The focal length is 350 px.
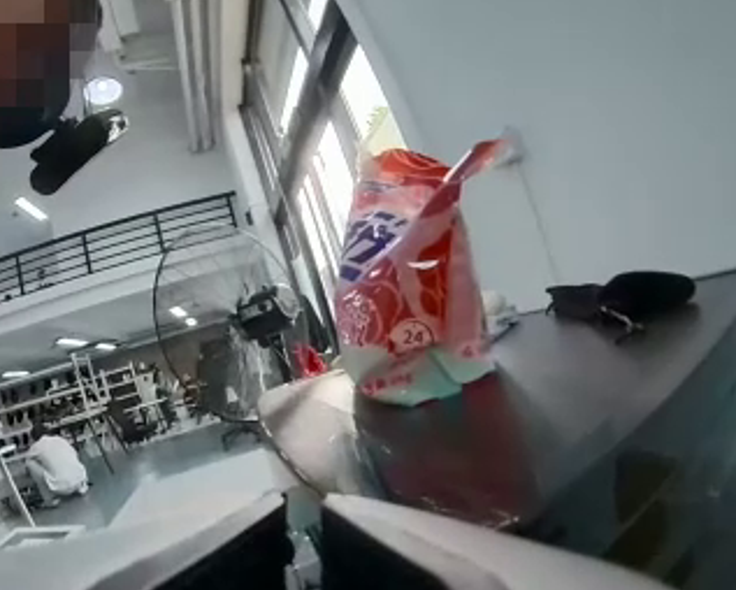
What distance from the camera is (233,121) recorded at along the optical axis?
4.60 metres

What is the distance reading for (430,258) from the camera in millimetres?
240

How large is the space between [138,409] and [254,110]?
15.550 feet

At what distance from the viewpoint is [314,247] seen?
350.4 cm

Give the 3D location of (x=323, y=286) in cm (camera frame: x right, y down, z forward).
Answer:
(-44.6, -8.6, 353.8)

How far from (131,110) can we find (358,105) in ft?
16.72

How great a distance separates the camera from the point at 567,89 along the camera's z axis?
66.9 cm

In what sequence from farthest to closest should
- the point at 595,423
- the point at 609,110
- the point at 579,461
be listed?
the point at 609,110
the point at 595,423
the point at 579,461

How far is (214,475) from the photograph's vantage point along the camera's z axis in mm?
2422

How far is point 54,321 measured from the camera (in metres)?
4.17

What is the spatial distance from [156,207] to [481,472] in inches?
241.09

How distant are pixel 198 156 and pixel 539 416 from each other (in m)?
6.42

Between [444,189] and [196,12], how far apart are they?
4.55 meters

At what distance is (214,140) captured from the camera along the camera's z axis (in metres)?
5.39

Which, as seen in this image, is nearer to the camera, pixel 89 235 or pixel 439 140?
pixel 439 140

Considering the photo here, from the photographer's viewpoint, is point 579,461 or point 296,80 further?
point 296,80

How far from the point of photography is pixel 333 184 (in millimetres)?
2734

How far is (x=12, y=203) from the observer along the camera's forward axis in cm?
394.1

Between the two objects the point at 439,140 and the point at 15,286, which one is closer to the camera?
the point at 439,140

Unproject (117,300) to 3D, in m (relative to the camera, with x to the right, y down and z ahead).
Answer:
(-3.835, 0.029, 4.565)

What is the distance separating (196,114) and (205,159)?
0.89 metres

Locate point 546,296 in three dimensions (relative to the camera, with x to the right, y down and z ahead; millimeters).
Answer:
(464, -2, 882)

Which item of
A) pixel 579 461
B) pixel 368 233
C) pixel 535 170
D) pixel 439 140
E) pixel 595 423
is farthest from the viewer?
pixel 439 140
